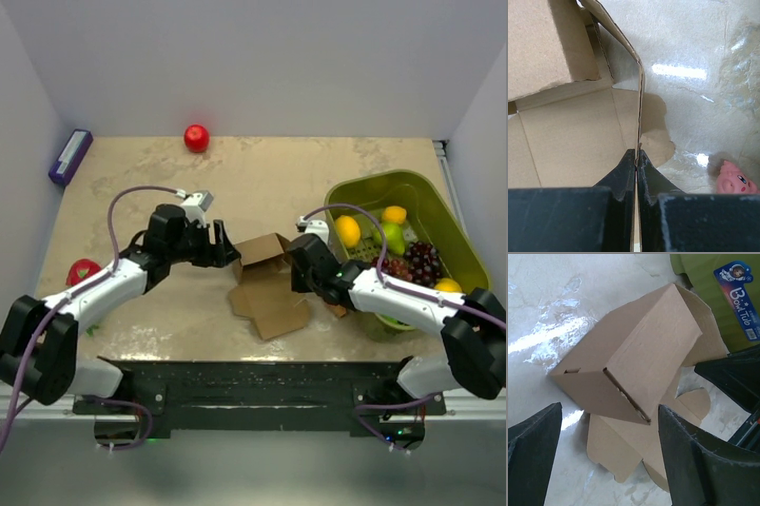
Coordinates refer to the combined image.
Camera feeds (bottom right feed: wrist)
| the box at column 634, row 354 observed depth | 17 cm |
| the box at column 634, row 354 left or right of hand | right |
